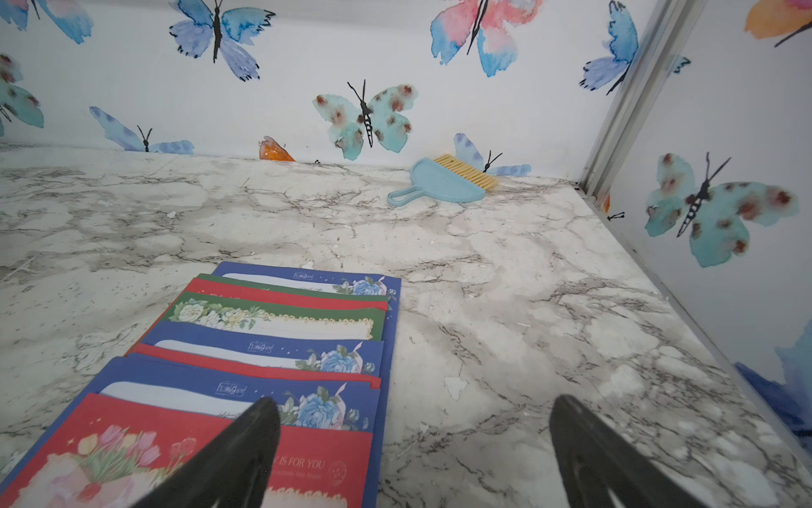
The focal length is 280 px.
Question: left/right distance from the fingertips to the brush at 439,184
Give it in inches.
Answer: Right: 1.6 in.

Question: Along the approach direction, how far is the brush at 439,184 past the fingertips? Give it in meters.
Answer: 0.329 m.

